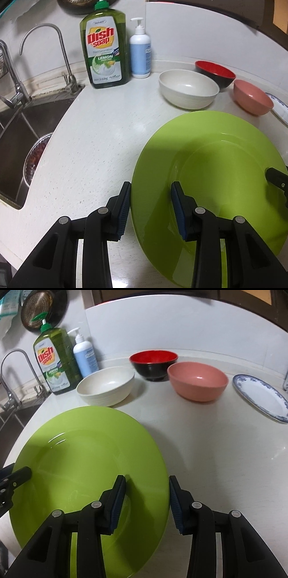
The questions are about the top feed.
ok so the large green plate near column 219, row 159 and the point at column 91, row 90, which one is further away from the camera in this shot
The point at column 91, row 90.
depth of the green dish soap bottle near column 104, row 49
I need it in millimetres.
248 mm, roughly.
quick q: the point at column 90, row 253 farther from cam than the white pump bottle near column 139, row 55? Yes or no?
no
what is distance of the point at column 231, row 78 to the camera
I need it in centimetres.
25.7 cm from the camera.
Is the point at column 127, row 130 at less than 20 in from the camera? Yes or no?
yes
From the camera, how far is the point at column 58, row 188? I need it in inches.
The camera is 6.5 in from the point at column 58, row 188.
